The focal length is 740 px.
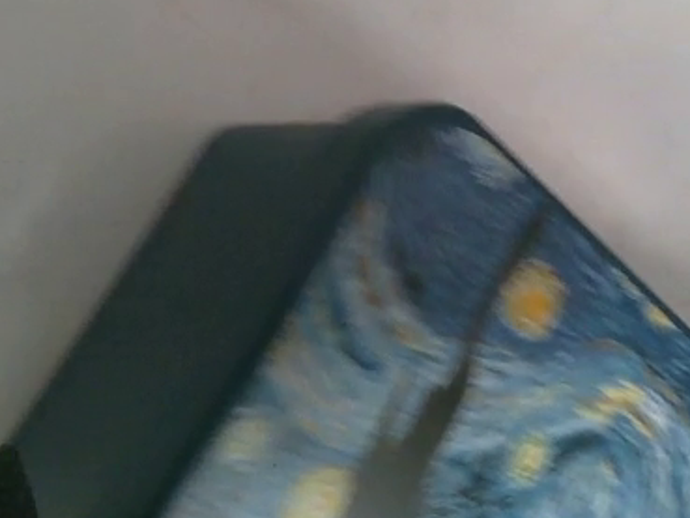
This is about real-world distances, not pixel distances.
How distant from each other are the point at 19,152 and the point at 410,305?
8.7cm

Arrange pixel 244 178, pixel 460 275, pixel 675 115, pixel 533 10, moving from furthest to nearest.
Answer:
pixel 675 115
pixel 533 10
pixel 244 178
pixel 460 275

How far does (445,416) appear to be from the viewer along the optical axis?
117 millimetres

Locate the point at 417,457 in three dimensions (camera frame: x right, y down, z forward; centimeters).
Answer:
(1.1, 3.0, 11.6)

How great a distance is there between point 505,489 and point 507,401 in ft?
0.051

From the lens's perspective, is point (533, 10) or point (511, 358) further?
point (533, 10)

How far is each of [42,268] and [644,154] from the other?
193 millimetres

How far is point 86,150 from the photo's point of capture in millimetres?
152

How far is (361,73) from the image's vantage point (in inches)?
7.22

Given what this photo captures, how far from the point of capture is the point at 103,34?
15.0cm

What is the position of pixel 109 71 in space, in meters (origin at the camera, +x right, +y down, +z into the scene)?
(-0.049, -0.039, 0.152)

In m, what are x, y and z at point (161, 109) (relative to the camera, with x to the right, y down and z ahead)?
(-0.040, -0.033, 0.159)

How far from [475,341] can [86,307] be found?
0.278ft

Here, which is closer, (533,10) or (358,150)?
(358,150)

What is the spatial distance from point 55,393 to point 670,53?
21.9cm

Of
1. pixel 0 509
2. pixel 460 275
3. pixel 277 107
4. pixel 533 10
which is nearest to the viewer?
pixel 0 509

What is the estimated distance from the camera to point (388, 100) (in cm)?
18.9

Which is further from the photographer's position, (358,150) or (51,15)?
(51,15)

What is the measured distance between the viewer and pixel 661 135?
249 millimetres

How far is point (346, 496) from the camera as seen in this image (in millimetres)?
110

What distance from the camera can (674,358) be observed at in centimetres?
14.4

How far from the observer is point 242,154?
143 millimetres

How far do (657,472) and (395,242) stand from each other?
0.079 m
